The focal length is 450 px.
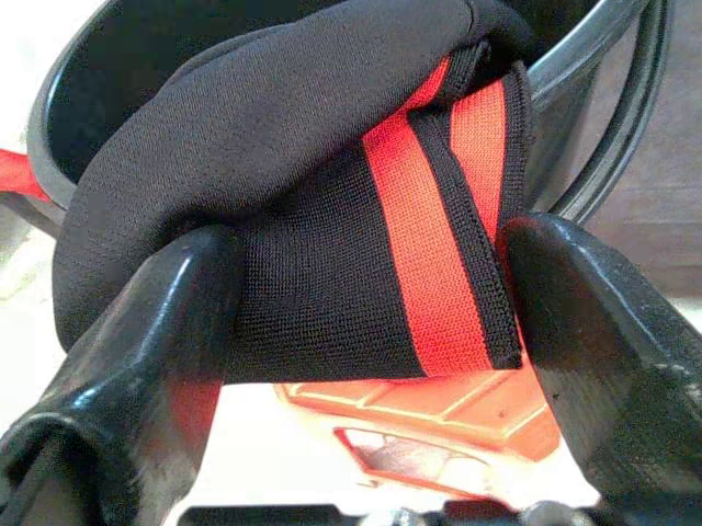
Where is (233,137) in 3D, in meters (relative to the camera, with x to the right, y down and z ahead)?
(-0.026, -0.027, 0.100)

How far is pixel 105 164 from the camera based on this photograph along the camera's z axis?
101 millimetres

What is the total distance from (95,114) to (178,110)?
194 millimetres

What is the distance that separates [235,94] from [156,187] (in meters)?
0.028

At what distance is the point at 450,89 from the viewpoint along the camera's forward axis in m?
0.113

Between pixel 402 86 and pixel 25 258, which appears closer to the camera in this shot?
pixel 402 86

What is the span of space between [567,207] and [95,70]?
0.264 meters

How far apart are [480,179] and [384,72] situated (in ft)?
0.112

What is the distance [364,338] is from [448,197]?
0.123ft

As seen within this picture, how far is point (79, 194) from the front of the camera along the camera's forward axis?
0.103 metres

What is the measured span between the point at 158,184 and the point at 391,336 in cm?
6.0

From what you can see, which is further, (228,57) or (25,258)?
(25,258)

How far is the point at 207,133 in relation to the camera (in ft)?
0.325

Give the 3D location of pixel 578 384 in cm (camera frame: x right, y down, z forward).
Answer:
(3.7, 2.0, 7.2)

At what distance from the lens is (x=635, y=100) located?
15.6 centimetres

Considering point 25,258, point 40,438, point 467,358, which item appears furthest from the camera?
point 25,258

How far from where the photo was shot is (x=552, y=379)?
0.262ft

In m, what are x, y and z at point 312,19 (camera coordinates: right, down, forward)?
(-0.009, -0.059, 0.108)

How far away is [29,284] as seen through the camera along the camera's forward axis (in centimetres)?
85.1

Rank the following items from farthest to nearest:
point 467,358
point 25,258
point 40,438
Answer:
point 25,258 > point 467,358 > point 40,438

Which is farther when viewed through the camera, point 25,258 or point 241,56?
point 25,258

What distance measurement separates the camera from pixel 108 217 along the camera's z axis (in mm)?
98

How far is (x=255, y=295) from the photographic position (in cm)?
10.0
